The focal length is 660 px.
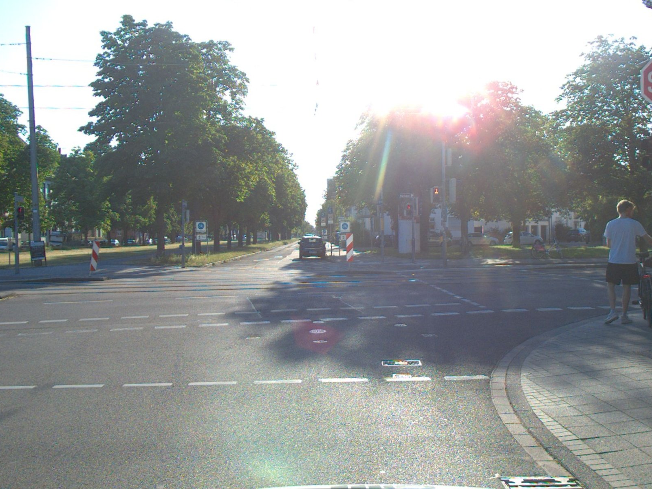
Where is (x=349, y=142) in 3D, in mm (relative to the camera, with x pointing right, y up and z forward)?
(2047, 8535, 57398)

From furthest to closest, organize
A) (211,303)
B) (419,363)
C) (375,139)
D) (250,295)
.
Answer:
(375,139) → (250,295) → (211,303) → (419,363)

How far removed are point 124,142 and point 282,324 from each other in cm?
2934

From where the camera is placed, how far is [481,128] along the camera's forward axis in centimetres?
3269

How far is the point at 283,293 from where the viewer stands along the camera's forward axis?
1610 centimetres

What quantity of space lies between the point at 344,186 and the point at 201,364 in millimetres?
38729

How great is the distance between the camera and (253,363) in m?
8.08

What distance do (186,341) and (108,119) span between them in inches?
1201

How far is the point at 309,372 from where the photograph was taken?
7.44 metres

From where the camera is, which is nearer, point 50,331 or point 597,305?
point 50,331

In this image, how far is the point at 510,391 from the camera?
6631 mm

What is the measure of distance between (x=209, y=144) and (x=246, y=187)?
2590 cm

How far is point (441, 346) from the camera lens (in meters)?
9.06

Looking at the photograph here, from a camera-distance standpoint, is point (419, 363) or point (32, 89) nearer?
point (419, 363)

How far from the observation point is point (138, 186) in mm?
37429

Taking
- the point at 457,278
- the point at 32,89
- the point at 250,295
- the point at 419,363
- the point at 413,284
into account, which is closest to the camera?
the point at 419,363

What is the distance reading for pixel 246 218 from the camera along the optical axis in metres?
74.8

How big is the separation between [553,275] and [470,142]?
45.3 feet

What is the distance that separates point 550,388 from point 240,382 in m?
3.20

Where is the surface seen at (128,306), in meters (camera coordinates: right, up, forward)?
(-4.23, -1.27, 14.25)

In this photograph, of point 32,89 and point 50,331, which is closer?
point 50,331

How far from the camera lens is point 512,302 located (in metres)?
13.6

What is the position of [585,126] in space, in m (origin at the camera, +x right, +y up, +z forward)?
(14.18, 6.16, 35.47)
